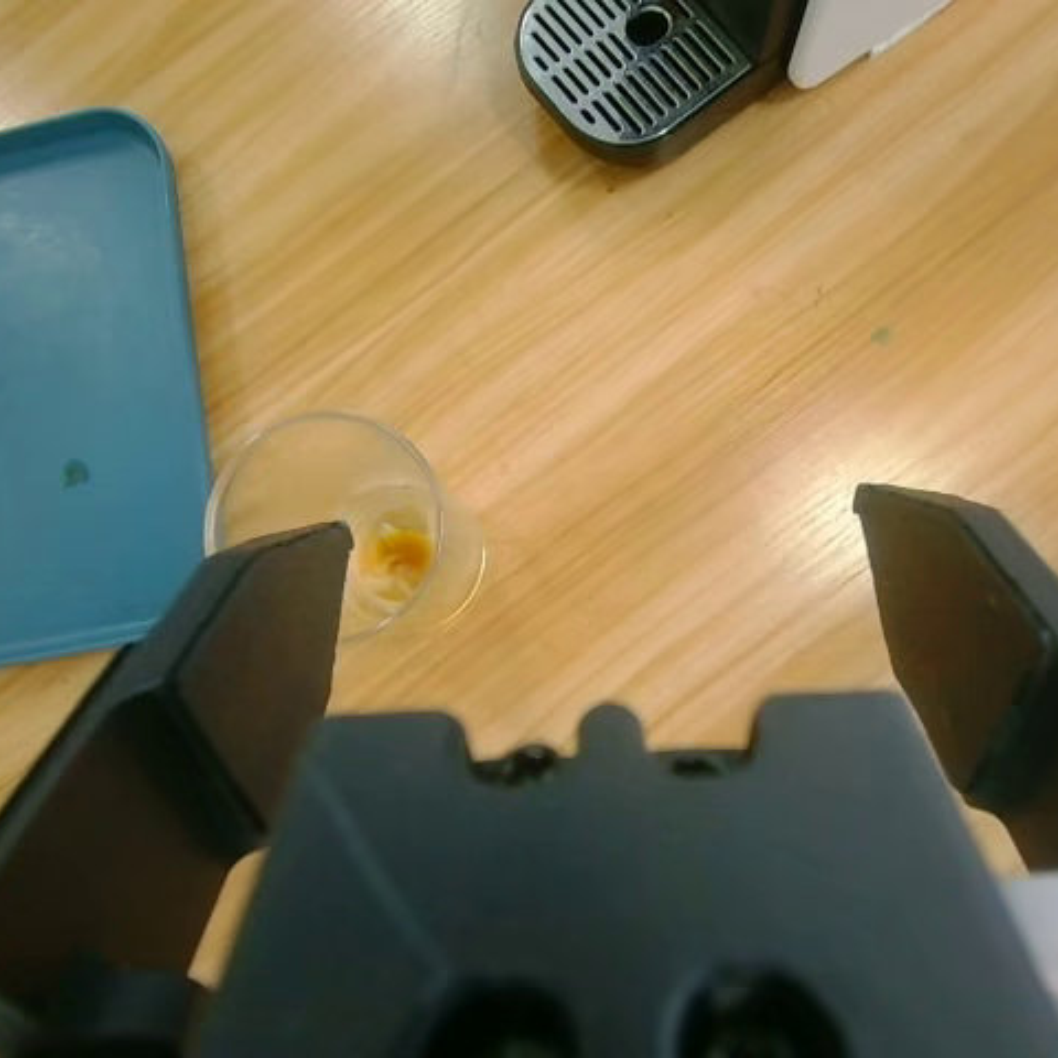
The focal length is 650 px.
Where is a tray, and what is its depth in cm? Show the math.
Location: (47, 472)
Endpoints: (46, 122), (46, 655)
Size in the image = 655 - 122 = 533 px
True size ~ 23.9 cm
Distance = focal length * true size / size in the image = 650 * 23.9 / 533 = 29.1 cm
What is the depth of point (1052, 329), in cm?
28.2
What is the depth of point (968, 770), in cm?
8.6
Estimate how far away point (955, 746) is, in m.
0.090
